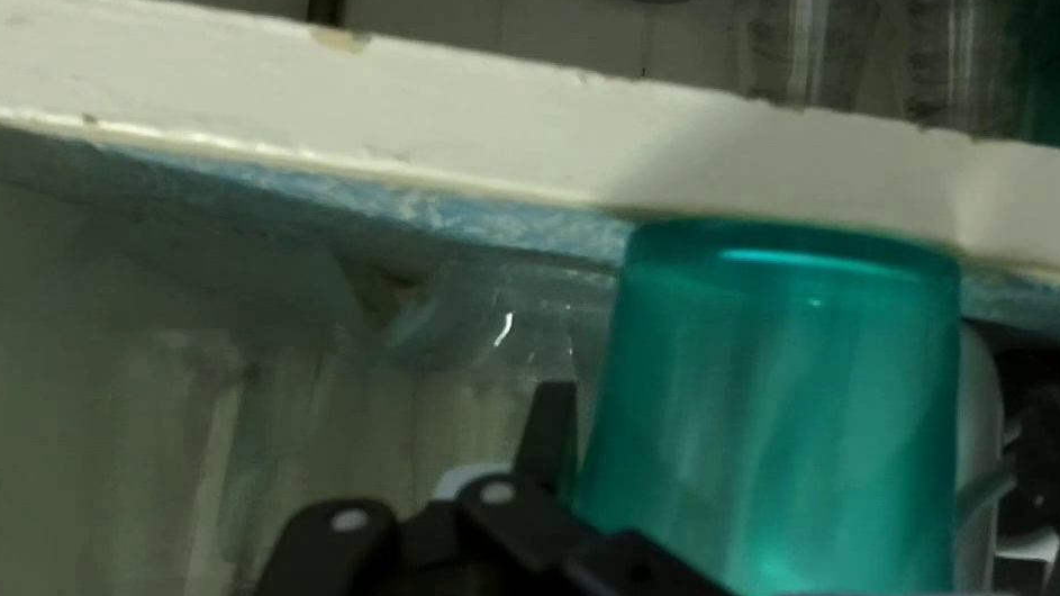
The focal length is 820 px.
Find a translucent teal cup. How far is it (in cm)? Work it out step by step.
Position in the image: (770, 458)
Endpoints: (598, 407), (954, 417)
Apparent size = √((954 − 598)² + (417 − 407)²) = 356 px
True size ≈ 6.5 cm
Distance = focal length × true size ÷ apparent size = 820 × 6.5 ÷ 356 = 15.0 cm
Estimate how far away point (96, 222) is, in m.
0.226
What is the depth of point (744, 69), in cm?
43.3
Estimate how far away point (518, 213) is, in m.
0.159
